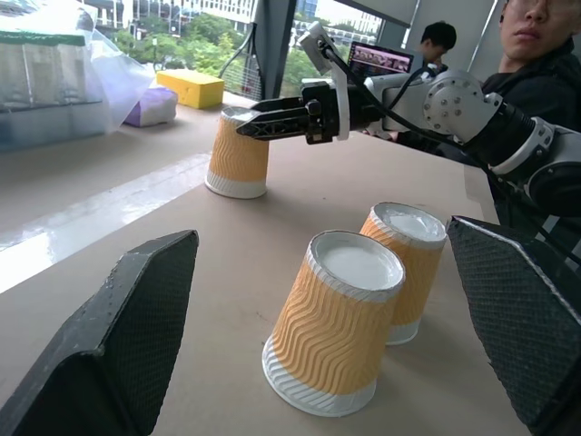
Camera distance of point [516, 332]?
7.0 centimetres

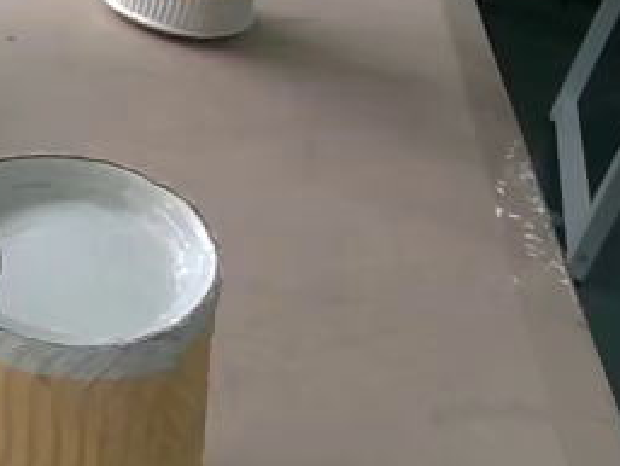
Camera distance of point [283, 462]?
23.3 centimetres

